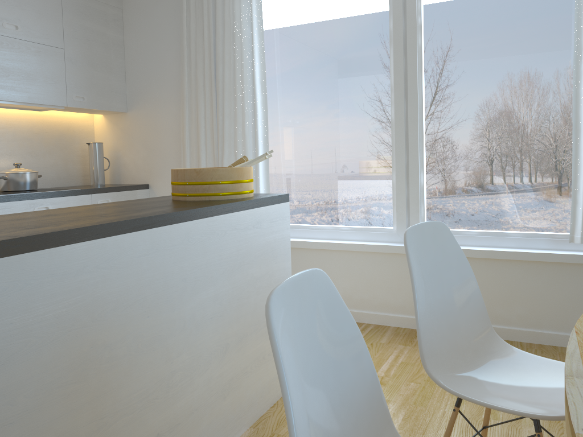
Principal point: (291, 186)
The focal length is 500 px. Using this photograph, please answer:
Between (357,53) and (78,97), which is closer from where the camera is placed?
(357,53)

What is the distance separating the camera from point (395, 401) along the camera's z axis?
7.53 feet

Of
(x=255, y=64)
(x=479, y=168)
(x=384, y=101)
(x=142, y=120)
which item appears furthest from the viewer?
(x=142, y=120)

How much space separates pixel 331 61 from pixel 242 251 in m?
1.89

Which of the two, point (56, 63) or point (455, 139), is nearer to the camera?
point (455, 139)

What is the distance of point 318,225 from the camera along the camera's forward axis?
11.9 feet

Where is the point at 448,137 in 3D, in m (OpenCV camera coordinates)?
(0.99, -0.31, 3.19)

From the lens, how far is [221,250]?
75.8 inches

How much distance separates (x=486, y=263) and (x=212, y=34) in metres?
2.46

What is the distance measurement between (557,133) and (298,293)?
256 centimetres

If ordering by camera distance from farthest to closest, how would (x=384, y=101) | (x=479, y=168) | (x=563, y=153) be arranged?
(x=384, y=101), (x=479, y=168), (x=563, y=153)

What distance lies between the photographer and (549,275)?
2897mm

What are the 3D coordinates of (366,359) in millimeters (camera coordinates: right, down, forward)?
(158, 363, 1058)

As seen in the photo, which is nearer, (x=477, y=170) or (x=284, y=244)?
(x=284, y=244)

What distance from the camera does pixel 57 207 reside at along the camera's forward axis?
11.1ft

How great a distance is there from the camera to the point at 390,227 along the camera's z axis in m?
3.38

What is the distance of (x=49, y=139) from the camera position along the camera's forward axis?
400 centimetres

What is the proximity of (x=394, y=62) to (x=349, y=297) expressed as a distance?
5.26 ft

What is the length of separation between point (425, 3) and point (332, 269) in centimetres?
185

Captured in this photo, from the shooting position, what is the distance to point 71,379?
1.30 meters

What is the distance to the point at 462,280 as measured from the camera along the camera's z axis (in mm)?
1674

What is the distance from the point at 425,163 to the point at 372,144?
14.9 inches

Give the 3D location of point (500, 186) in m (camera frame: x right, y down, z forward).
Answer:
(1.27, 0.00, 3.07)
